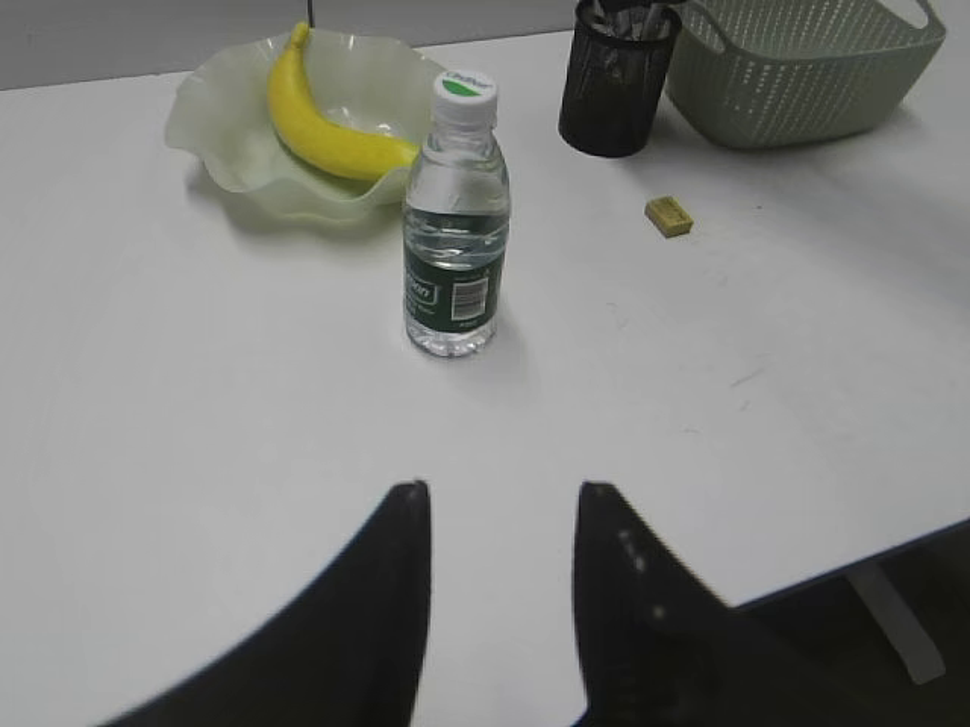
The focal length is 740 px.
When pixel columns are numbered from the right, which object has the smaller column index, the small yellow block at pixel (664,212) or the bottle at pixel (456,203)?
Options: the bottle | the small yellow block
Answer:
the small yellow block
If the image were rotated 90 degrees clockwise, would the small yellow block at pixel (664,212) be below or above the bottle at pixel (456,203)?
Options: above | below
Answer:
below
